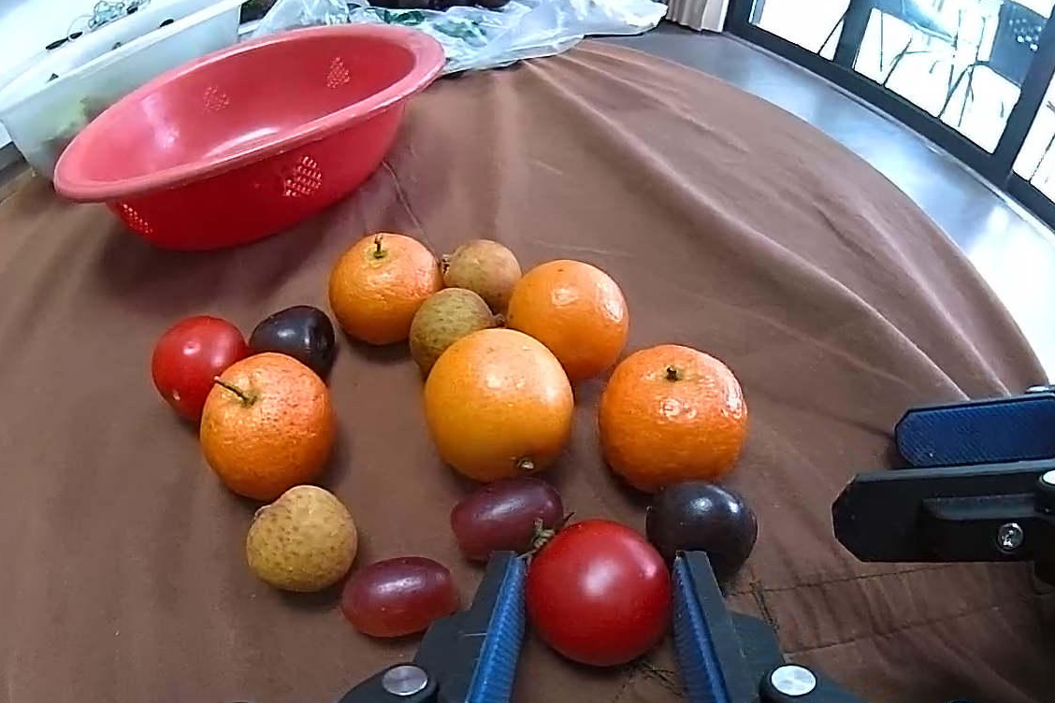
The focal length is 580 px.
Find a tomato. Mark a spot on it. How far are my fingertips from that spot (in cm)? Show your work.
Where the fingertips would meet: at (598, 579), depth ≈ 13.1 cm
Tomato: at (596, 586), depth ≈ 10.1 cm
Ahead = object depth - fingertip depth = 10.1 - 13.1 = -3.0 cm
Right of the fingertips ≈ 0.0 cm
Down from the fingertips ≈ -0.7 cm
Total distance = sqrt(ahead^2 + right^2 + down^2) = sqrt((-3.0)^2 + 0.0^2 + (-0.7)^2) = 3.1 cm
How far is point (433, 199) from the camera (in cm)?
20.9
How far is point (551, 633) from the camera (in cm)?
10.4
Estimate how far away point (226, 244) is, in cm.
19.9
